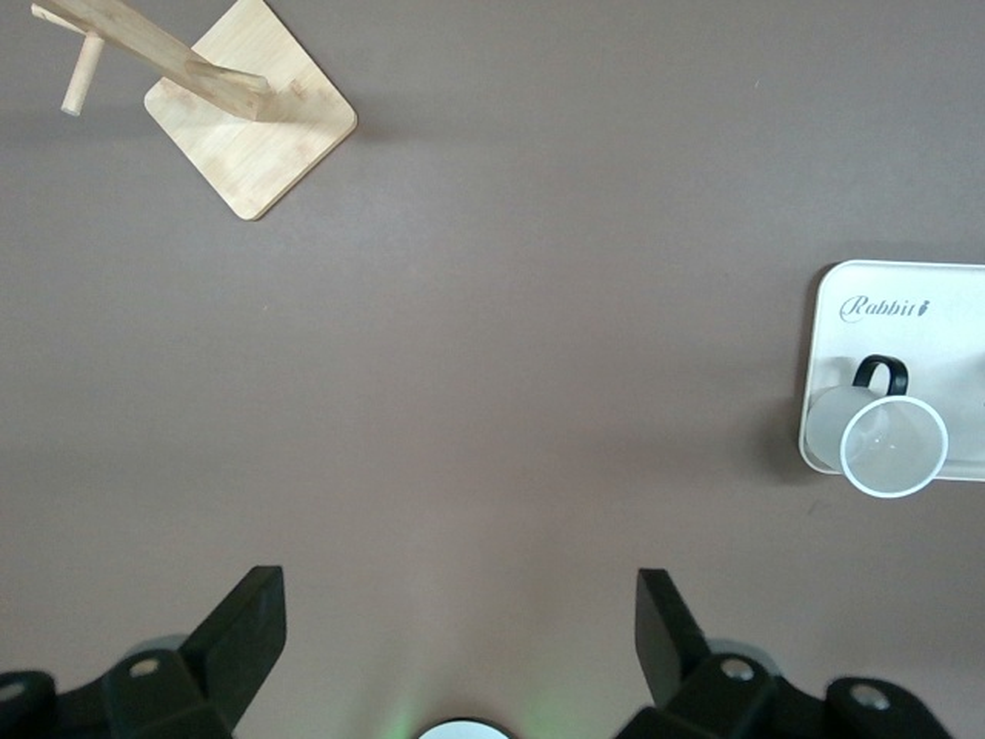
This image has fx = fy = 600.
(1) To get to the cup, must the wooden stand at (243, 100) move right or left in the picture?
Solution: Right
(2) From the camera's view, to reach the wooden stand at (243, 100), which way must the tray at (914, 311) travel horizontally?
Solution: Left
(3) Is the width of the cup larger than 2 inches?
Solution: Yes
